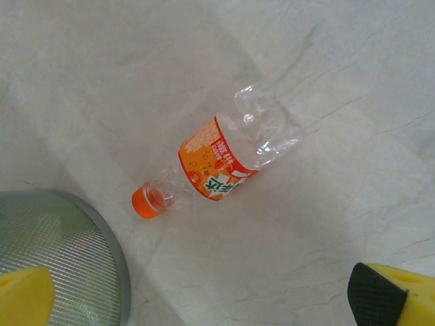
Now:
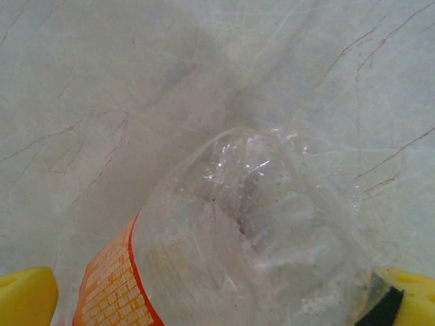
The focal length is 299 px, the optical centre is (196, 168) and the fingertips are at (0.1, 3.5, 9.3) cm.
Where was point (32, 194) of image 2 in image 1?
[150, 121]
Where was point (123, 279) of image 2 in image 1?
[210, 127]
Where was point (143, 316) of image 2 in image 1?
[216, 136]
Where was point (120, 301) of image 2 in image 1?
[207, 135]
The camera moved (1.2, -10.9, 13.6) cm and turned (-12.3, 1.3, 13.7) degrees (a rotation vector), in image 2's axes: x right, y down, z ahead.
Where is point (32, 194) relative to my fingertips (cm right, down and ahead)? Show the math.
Same point in image 1: (150, 121)
Lens distortion: small
With the camera's turn undone = (150, 121) rotated by (12.3, -1.3, -13.7) degrees = (122, 66)
Parallax in y = 66 - 194 = -128 px
Pixels from centre = 66 - 168 = -102 px
Depth = (focal length · move down - pixels from centre · move ahead) / parallax = (299 · (-10.9) - (-102) · 13.6) / (-128) = (-3259.1 - (-1387.2)) / (-128) = -1871.9 / (-128) = 14.6 cm
Right of the camera = (x - centre x) · depth / focal length = (32 - 196) · 14.6 / 299 = -8.0 cm
Down from the camera = (y - centre y) · depth / focal length = (194 - 168) · 14.6 / 299 = 1.3 cm
From the fingertips = (right, down, depth) - fingertips = (-8.0, 1.3, 14.6) - (0.1, 3.5, 9.3) = (-8.1, -2.2, 5.3) cm
If I closed now, would that point be between the fingertips? no
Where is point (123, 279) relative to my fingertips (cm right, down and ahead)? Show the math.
Same point in image 1: (210, 127)
Lens distortion: small
With the camera's turn undone = (210, 127) rotated by (12.3, -1.3, -13.7) degrees = (185, 58)
Parallax in y = 58 - 279 = -221 px
Pixels from centre = 58 - 168 = -110 px
Depth = (focal length · move down - pixels from centre · move ahead) / parallax = (299 · (-10.9) - (-110) · 13.6) / (-221) = (-3259.1 - (-1496)) / (-221) = -1763.1 / (-221) = 8.0 cm
Right of the camera = (x - centre x) · depth / focal length = (123 - 196) · 8.0 / 299 = -2.0 cm
Down from the camera = (y - centre y) · depth / focal length = (279 - 168) · 8.0 / 299 = 3.0 cm
From the fingertips = (right, down, depth) - fingertips = (-2.0, 3.0, 8.0) - (0.1, 3.5, 9.3) = (-2.1, -0.5, -1.3) cm
If I closed now, would that point be between the fingertips? maybe
